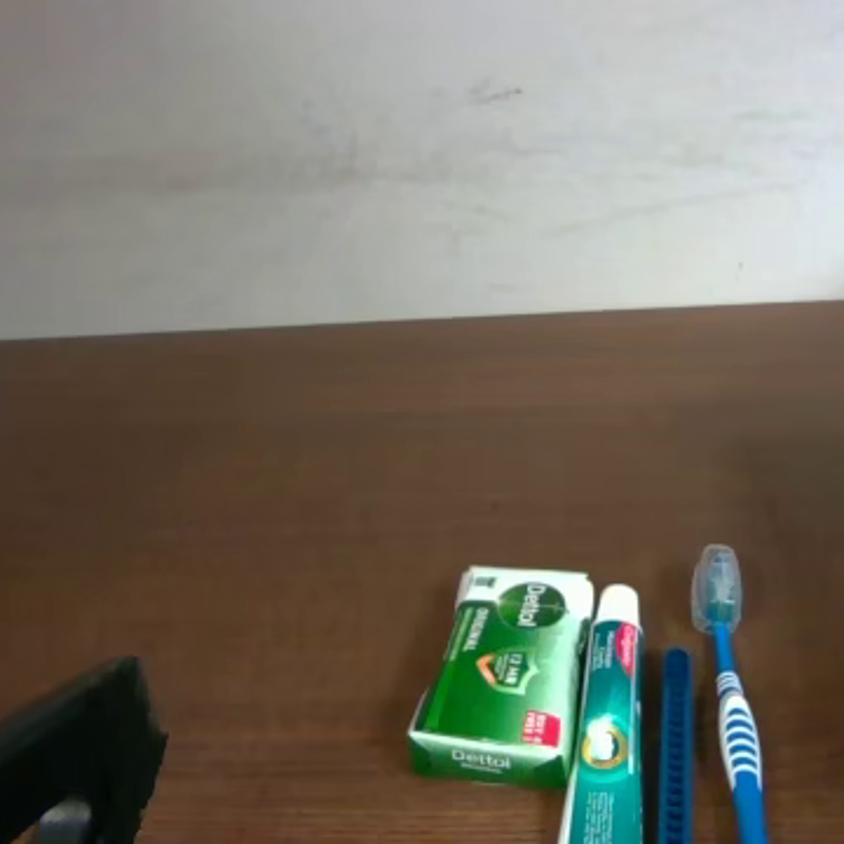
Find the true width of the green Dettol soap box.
About 5.1 cm

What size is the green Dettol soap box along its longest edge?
About 8.4 cm

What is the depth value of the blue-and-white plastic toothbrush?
About 32.5 cm

